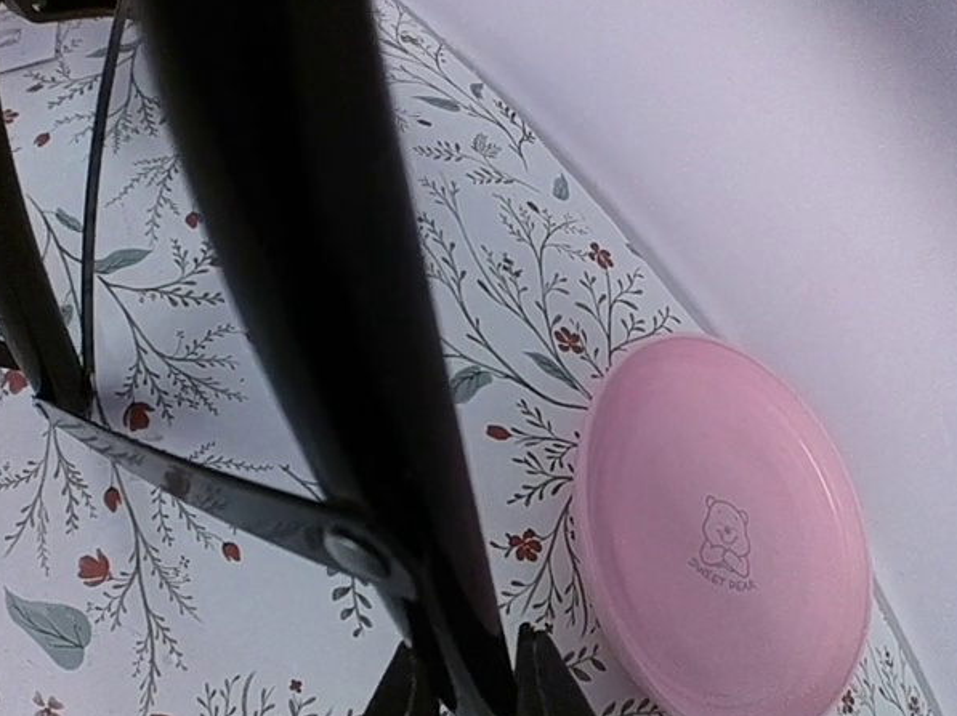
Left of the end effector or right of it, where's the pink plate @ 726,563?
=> right
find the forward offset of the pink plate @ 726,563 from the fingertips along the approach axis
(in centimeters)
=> 10.4 cm
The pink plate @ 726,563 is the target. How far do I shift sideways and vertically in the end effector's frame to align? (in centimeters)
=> 11.8 cm right; 8.8 cm down
